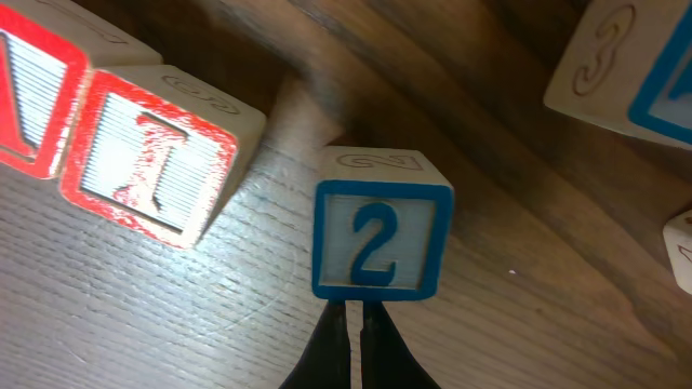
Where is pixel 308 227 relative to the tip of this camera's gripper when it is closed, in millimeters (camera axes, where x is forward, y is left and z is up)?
(14, 10, 24)

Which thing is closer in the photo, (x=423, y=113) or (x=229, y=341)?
(x=423, y=113)

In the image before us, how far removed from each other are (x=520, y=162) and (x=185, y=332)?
123 millimetres

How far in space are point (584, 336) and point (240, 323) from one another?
0.124 meters

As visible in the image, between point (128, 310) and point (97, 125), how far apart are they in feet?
0.257

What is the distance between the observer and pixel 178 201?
7.3 centimetres

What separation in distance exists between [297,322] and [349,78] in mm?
82

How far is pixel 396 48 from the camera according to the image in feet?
0.299

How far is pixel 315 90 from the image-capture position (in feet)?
0.309

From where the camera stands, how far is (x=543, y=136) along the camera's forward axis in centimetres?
10.0

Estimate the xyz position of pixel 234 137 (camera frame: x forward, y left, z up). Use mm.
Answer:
(68, 21, 11)

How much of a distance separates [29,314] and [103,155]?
9.1cm

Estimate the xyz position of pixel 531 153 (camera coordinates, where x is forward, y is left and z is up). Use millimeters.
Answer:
(102, -55, 11)

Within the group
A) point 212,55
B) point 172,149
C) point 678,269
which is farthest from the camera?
point 678,269

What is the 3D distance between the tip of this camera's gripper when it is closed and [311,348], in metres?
0.029

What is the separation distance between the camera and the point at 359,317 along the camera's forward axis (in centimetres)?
12.1

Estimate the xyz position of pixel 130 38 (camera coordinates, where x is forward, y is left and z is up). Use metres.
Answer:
(0.085, 0.052, 0.038)

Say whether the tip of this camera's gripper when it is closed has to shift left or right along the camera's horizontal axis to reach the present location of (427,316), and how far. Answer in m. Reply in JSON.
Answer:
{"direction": "right", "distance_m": 0.030}

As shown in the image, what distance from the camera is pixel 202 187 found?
71 mm

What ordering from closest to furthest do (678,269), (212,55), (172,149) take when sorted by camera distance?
(172,149) → (212,55) → (678,269)

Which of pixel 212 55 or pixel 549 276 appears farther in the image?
pixel 549 276

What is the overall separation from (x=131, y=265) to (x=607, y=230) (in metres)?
0.153

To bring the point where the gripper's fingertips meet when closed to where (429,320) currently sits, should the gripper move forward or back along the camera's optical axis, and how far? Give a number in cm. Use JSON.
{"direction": "forward", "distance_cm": 2.8}

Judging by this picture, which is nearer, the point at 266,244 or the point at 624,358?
the point at 266,244

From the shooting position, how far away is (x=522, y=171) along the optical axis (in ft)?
0.341

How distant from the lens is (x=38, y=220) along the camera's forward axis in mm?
106

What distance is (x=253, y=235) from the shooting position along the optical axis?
0.358ft
